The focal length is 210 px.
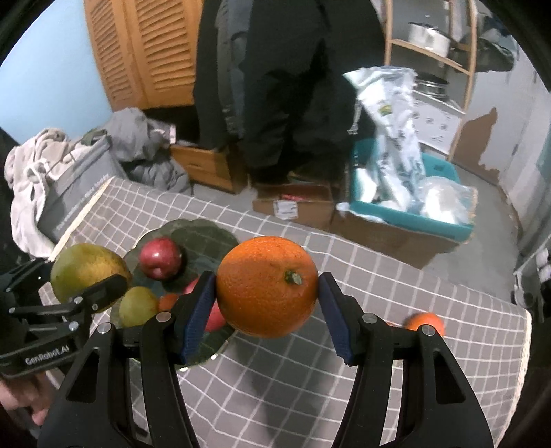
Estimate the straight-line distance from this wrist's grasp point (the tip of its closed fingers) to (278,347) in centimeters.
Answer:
15.7

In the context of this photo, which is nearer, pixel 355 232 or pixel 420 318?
pixel 420 318

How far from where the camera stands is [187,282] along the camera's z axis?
321 millimetres

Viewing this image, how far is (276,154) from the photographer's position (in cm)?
54.4

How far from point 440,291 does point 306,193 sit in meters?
0.554

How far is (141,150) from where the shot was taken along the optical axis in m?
0.683

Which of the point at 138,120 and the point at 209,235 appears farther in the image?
the point at 138,120

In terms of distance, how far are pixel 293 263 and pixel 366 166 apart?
520mm

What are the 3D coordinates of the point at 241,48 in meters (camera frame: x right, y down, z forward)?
(-0.058, -0.402, 0.365)

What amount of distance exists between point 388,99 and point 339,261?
352 millimetres

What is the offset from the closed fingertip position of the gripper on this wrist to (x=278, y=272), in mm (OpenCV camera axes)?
(5, -13, -29)

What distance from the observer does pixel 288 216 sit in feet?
2.334

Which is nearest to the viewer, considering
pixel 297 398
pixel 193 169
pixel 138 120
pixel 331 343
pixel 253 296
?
pixel 253 296

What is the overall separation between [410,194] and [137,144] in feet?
2.978

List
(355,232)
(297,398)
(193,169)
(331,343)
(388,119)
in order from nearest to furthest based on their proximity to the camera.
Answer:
1. (297,398)
2. (331,343)
3. (388,119)
4. (355,232)
5. (193,169)

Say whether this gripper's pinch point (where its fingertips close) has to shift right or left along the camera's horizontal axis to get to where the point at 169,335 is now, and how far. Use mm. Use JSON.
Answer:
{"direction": "left", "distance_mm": 37}

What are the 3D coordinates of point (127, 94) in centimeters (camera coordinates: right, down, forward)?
(-64.5, -59.5, 69.7)

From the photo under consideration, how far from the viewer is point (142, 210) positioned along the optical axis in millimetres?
420

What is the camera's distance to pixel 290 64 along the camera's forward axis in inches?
13.93

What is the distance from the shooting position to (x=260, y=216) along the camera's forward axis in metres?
0.374

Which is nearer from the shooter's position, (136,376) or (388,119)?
(136,376)

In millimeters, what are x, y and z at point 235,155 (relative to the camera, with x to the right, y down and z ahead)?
(-125, -267, 805)

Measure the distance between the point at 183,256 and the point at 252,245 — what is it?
278 mm

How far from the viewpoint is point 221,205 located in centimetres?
39.4

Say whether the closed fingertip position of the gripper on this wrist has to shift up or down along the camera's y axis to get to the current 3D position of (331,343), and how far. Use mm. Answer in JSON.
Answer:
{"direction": "down", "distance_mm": 122}

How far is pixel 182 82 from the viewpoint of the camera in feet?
1.892

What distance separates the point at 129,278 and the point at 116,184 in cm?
46.0
